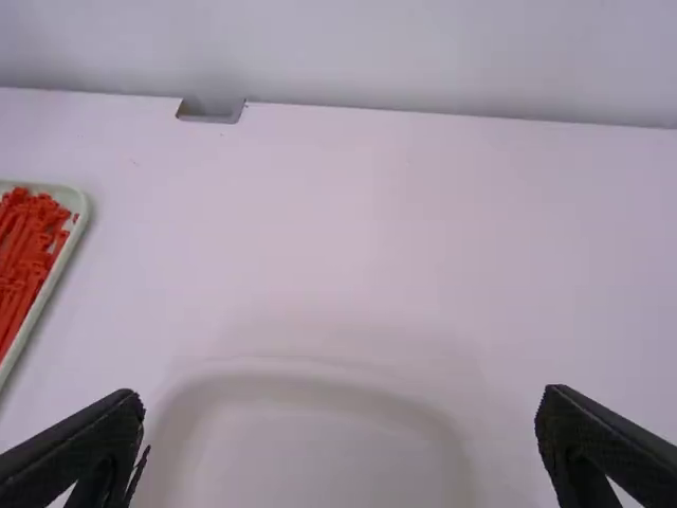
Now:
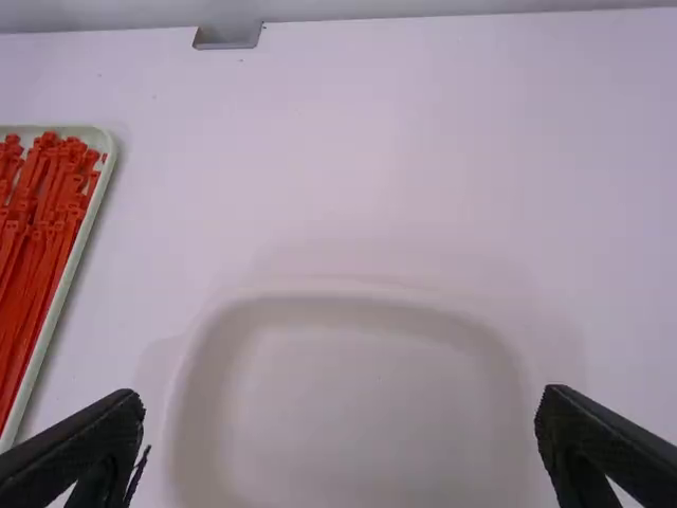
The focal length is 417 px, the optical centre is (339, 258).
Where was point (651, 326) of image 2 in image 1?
hidden
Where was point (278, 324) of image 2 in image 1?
[239, 400]
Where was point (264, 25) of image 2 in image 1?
[247, 104]
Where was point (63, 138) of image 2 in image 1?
[35, 194]
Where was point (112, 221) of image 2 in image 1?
[76, 283]
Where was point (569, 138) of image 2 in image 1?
[521, 231]
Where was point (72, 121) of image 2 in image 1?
[47, 179]
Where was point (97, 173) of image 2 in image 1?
[66, 232]
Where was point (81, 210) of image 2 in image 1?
[45, 269]
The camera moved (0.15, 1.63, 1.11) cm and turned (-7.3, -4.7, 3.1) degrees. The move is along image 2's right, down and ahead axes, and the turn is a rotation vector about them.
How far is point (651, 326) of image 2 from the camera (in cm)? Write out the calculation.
Same point in image 1: hidden, so can't triangulate
Depth by eye ~ 23.7 cm
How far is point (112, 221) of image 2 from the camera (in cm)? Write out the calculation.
Same point in image 1: (76, 283)
Lens distortion: small
With the camera's turn undone = (76, 283) rotated by (7.3, 4.7, -3.1) degrees = (122, 243)
Disparity in y = 243 - 221 = 22 px
Pixels from centre = 243 - 258 = -15 px
Depth = (focal length * move down - pixels from centre * move ahead) / disparity = (417 * 1.63 - (-15) * 1.11) / 22 = (679.71 - (-16.65)) / 22 = 696.36 / 22 = 31.7 cm
